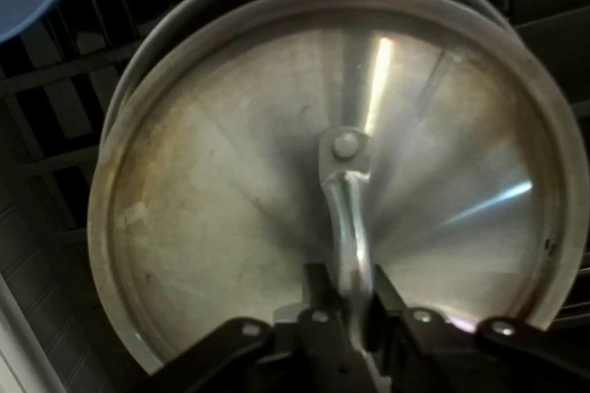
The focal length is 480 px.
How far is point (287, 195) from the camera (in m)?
0.18
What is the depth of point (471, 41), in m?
0.16
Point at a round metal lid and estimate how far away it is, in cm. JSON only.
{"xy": [403, 70], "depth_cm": 16.6}
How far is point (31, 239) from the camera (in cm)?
48.3
